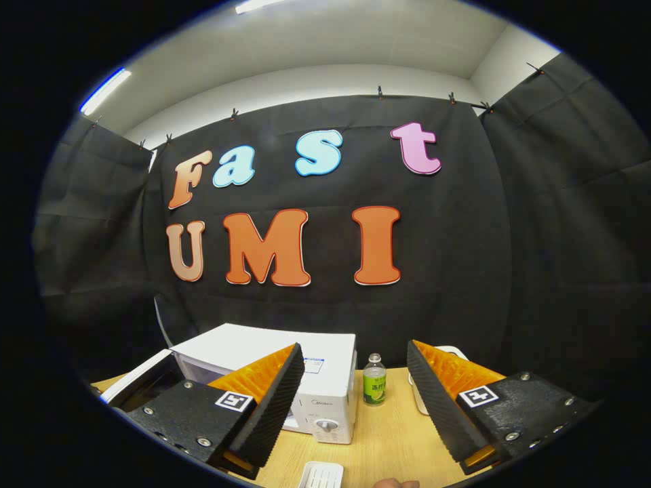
### I need the actual distance from point 280,218 to point 166,270, not the on-screen one. (Unit: centimeters) No need to be exact.
Approximately 70 centimetres

### Tell me the distance from the viewpoint to point 449,390. (Unit: centimeters) No need to be exact.
Approximately 7 centimetres

### Estimate the distance between the camera and point 523,156. (Unit: centimeters) No need to be exact.
Approximately 53 centimetres

### How far away does point 207,140 sit from the point where this was shot, in centimeters? No need to be exact.
Approximately 90 centimetres

### what's the real distance point 523,156 to point 207,140
(Unit: centimeters) No need to be exact.
Approximately 148 centimetres

### does point 166,270 exceed 40 centimetres in distance from the camera
Yes

### What's the depth to point 280,218, in centimeters? No need to be exact.
Approximately 77 centimetres

